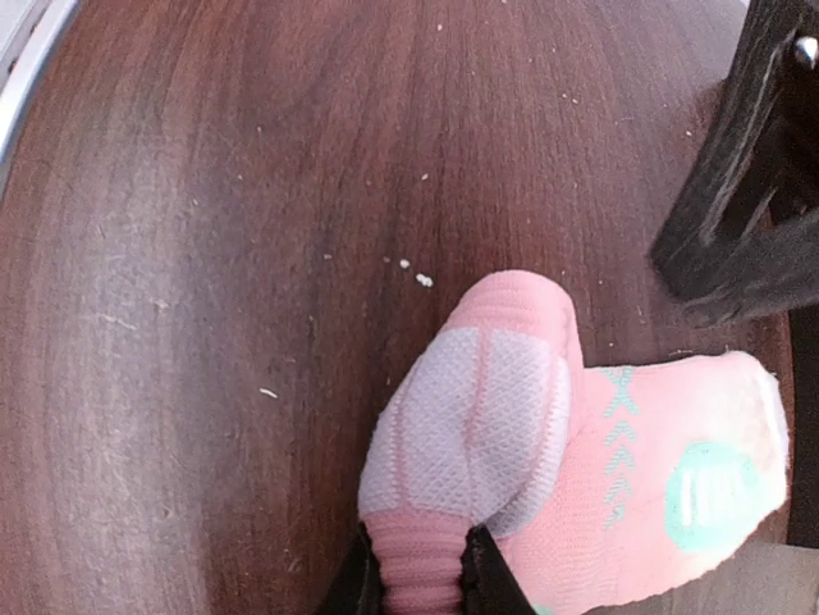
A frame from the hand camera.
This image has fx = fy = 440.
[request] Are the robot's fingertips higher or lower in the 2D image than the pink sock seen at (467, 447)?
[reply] lower
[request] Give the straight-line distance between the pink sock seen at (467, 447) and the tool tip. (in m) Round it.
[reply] about 0.03 m
